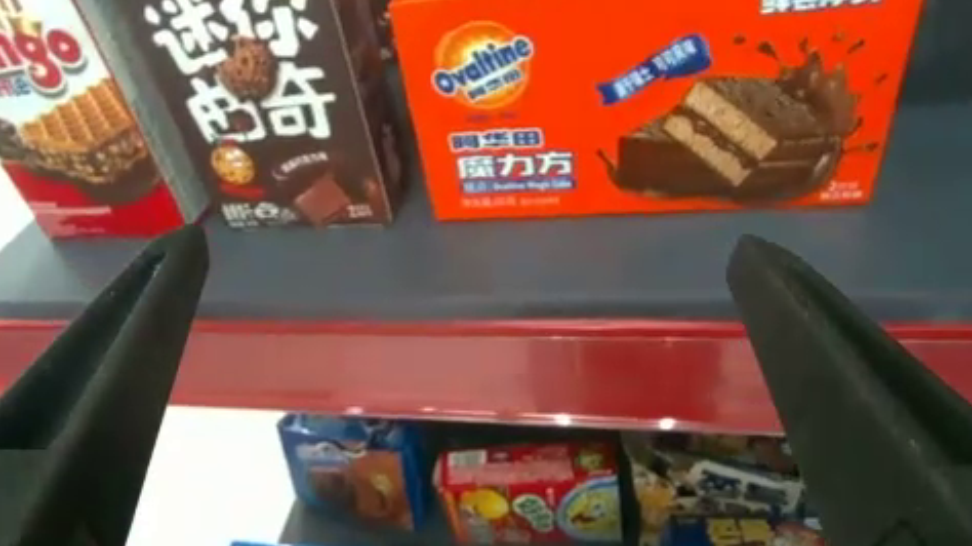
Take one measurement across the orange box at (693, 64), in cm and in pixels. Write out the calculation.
Physical size ~ 17.3 cm
Edge pixels: (405, 77), (907, 56)
Apparent size = sqrt((907 - 405)**2 + (77 - 56)**2) = 502 px
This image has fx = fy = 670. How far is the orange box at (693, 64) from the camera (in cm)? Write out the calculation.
Distance = focal length * physical size / apparent size = 670 * 17.3 / 502 = 23.1 cm
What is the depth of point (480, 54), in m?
0.254
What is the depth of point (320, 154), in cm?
29.6
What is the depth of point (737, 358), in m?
0.227
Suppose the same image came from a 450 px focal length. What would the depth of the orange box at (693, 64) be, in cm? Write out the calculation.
Distance = focal length * physical size / apparent size = 450 * 17.3 / 502 = 15.5 cm
